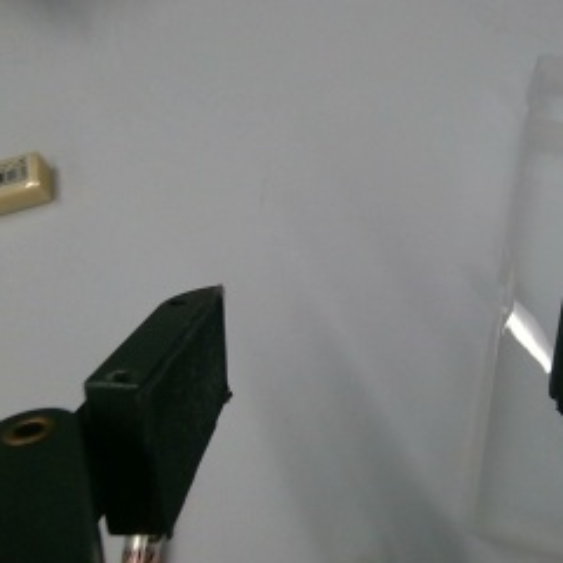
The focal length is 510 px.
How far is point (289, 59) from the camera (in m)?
0.279
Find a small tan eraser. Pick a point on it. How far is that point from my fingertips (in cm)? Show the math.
Where the fingertips would meet: at (379, 311), depth ≈ 11.2 cm
Small tan eraser: at (10, 184), depth ≈ 23.2 cm
Forward = object depth − fingertip depth = 23.2 − 11.2 = 12.0 cm
Right of the fingertips ≈ -15.9 cm
Down from the fingertips ≈ -5.1 cm
Straight-line distance = √(forward² + right² + down²) = √(12.0² + (-15.9)² + (-5.1)²) = 20.6 cm
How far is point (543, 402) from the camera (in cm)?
18.8
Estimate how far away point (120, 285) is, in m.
0.219
